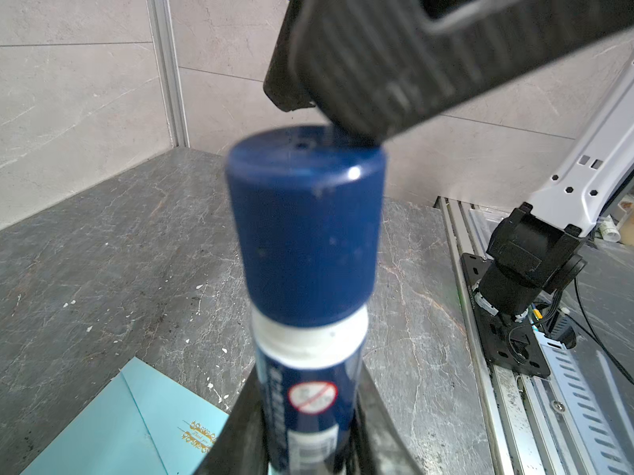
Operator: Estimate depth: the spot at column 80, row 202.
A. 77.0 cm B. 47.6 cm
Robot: B.
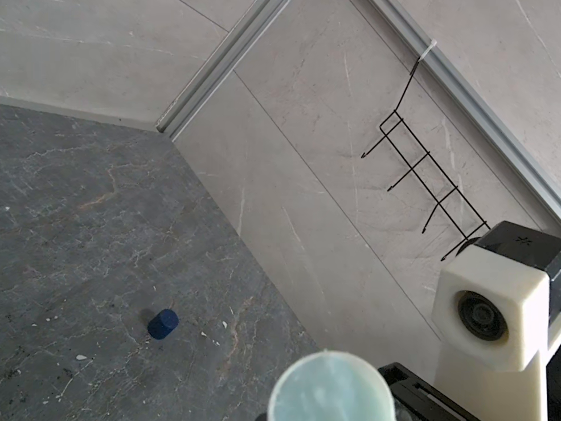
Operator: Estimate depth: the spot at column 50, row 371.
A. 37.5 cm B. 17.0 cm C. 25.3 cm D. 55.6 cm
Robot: A.
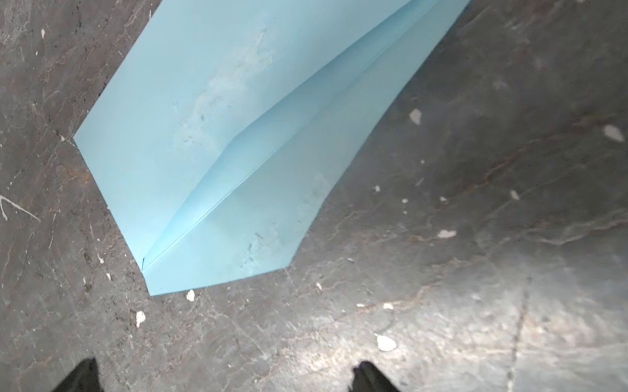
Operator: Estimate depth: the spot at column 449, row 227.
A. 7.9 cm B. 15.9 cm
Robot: B.
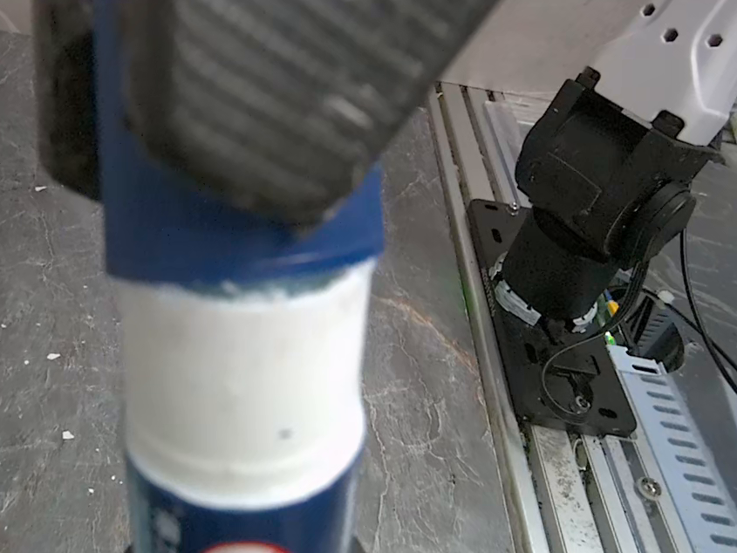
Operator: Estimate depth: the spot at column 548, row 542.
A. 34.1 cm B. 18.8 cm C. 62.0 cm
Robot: A.
